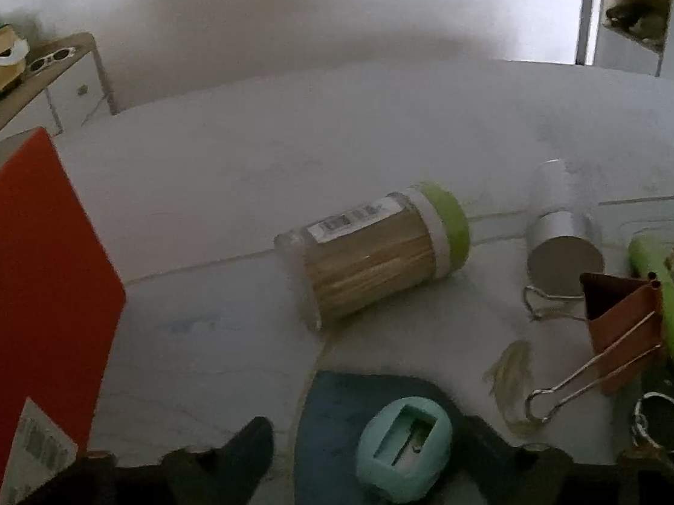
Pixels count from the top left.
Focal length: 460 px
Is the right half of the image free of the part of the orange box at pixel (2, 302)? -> yes
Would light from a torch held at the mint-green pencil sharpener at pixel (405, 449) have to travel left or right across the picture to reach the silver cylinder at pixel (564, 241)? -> right
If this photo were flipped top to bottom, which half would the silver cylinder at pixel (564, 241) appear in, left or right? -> right
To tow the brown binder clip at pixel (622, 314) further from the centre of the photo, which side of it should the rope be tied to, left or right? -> right
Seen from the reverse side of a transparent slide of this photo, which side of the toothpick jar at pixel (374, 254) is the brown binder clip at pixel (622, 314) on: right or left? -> left
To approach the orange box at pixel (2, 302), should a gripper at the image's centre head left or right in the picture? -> left
